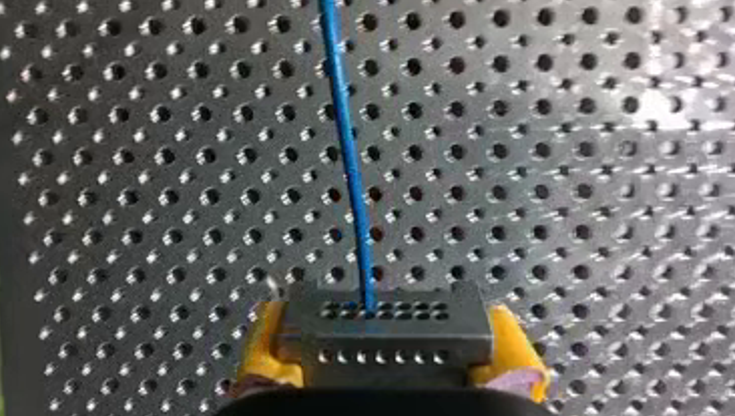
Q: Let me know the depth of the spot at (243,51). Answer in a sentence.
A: The camera is 0.29 m from the spot at (243,51).
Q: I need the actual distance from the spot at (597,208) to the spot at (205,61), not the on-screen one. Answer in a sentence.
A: It's about 0.20 m.
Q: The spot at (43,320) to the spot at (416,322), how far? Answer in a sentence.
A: I'd say 0.26 m.
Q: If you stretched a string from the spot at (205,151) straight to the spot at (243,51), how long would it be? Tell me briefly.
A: About 0.05 m, straight-line.
